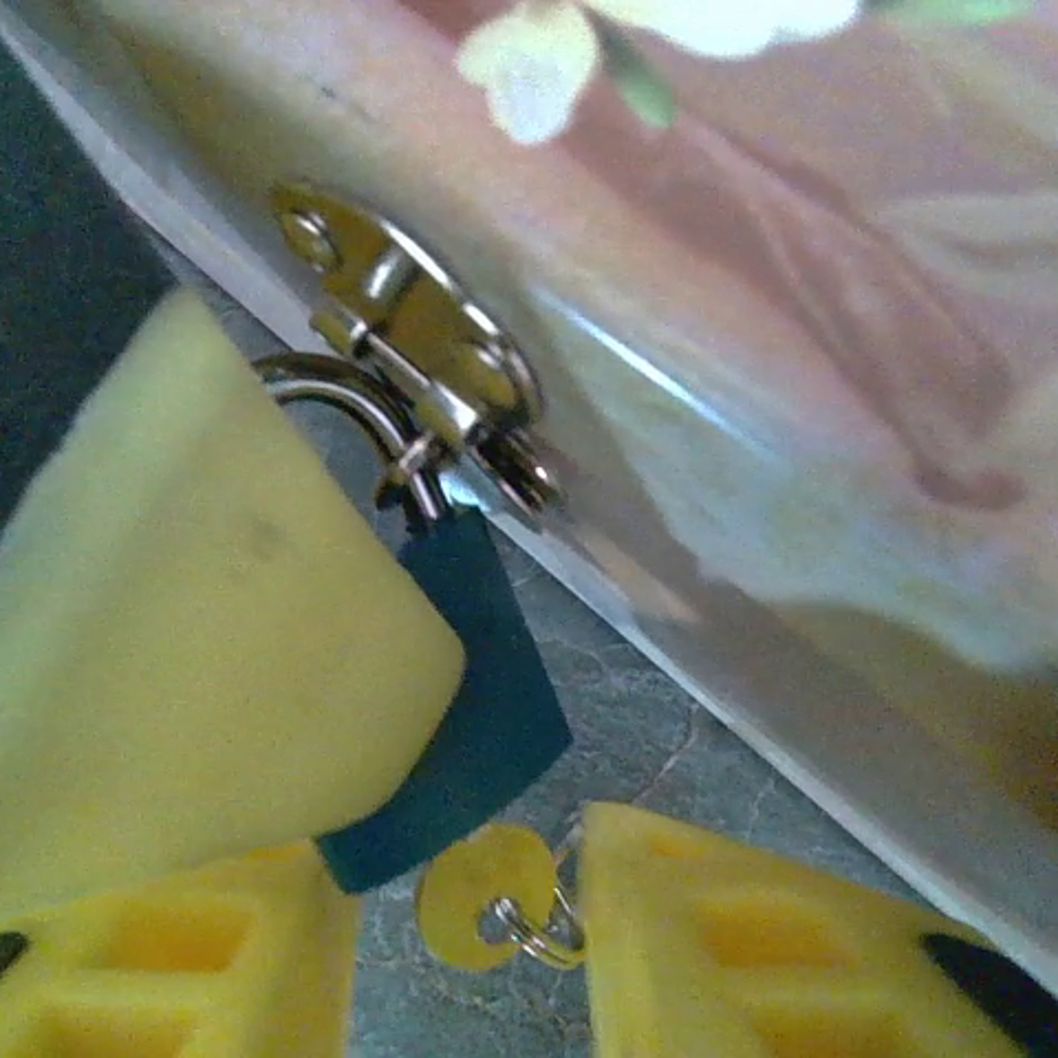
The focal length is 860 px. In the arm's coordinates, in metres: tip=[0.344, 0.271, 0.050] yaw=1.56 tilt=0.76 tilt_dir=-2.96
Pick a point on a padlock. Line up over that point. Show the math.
Padlock: at (472, 684)
Spot straight below the gripper: (473, 845)
Offset right in the picture ≈ 0.005 m
Offset up in the picture ≈ 0.014 m
Picture right, in the arm's axes = (cos(yaw), sin(yaw)) = (cos(1.56), sin(1.56)) = (0.011, 1.000)
Picture up, in the arm's axes = (-sin(yaw), cos(yaw)) = (-1.000, 0.011)
Move = offset right · picture right + offset up · picture up = 0.005 · (0.011, 1.000) + 0.014 · (-1.000, 0.011) = (-0.014, 0.005) m
Target = tip + move = (0.344, 0.271) + (-0.014, 0.005) = (0.330, 0.276) m
Length of the move = √((-0.014)² + 0.005²) = 0.015 m
Lined up to begin with (within 0.02 m)? 0.015 < 0.02, so yes
